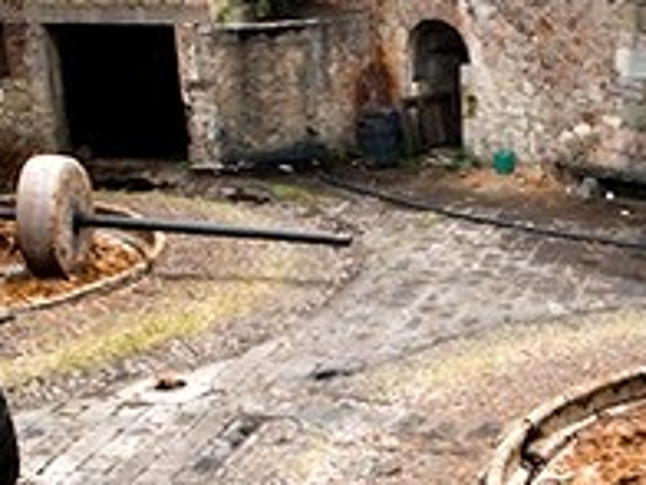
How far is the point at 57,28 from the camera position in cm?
1994

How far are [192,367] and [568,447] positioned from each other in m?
3.78

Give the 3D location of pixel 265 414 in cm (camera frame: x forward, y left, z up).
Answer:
(1179, 47, -146)

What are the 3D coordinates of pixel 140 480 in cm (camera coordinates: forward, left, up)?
(1076, 138, -183)

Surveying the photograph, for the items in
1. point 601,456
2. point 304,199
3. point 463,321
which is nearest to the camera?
point 601,456

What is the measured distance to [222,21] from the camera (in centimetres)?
1909

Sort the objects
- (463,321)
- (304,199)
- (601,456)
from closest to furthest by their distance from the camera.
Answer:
(601,456) → (463,321) → (304,199)

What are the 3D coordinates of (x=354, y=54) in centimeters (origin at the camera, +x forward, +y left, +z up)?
(1957, -48, 264)

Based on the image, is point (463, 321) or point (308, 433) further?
point (463, 321)

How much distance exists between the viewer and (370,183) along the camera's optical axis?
18819 millimetres

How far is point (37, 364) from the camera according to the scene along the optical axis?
515 inches

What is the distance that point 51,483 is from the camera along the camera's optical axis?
35.4 ft

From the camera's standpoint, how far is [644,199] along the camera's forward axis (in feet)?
56.6

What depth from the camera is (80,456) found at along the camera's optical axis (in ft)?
36.7

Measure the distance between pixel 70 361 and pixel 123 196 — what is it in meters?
5.55

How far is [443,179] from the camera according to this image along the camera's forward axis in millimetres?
18816

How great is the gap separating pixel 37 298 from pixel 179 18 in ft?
18.8

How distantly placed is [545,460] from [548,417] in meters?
0.48

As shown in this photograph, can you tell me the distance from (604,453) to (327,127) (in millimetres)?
9893

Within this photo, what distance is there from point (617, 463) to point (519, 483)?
2.66ft

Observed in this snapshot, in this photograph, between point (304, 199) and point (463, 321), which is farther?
point (304, 199)

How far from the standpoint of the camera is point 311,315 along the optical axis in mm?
14085
